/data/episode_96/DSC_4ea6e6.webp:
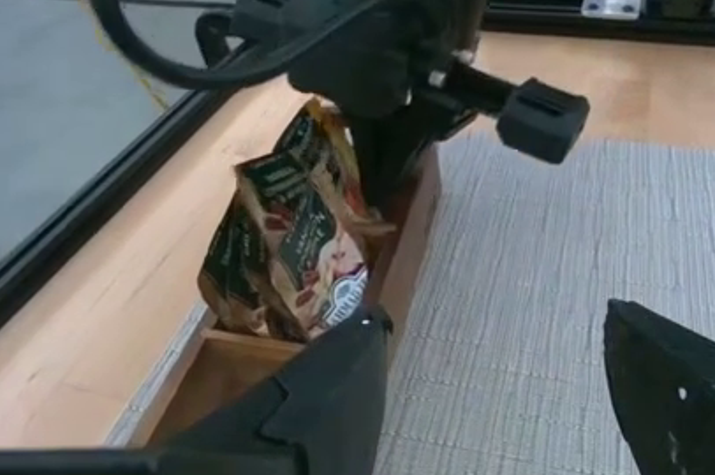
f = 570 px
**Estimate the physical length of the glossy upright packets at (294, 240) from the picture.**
~10.7 cm

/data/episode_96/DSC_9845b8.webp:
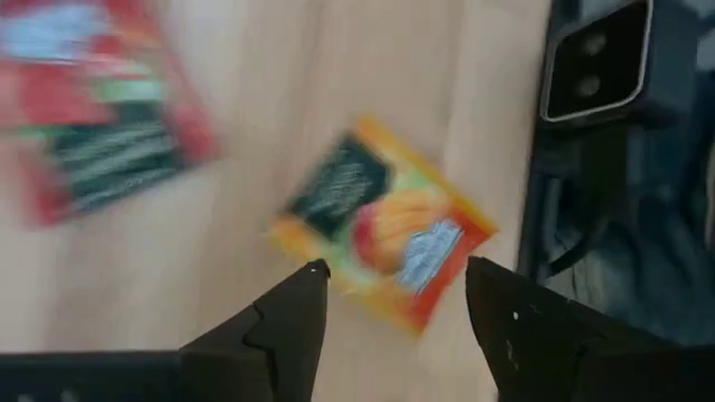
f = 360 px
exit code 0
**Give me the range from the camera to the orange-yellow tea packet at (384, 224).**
~14.6 cm

